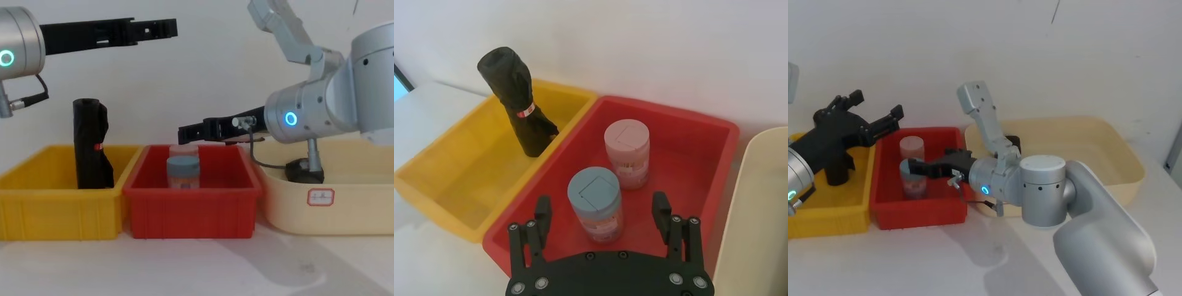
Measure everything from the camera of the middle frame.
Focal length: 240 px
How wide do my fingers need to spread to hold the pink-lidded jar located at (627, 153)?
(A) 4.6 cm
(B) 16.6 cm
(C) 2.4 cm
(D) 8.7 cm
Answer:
A
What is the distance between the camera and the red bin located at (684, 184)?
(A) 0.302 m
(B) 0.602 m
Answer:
A
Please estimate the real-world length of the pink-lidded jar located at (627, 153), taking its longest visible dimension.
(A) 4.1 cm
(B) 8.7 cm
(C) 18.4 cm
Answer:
B
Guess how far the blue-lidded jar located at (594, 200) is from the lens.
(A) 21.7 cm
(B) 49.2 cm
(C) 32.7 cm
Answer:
A
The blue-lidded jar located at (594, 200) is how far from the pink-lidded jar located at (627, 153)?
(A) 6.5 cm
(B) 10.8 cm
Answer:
A
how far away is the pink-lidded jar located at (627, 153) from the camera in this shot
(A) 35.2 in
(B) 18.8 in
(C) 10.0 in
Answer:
C
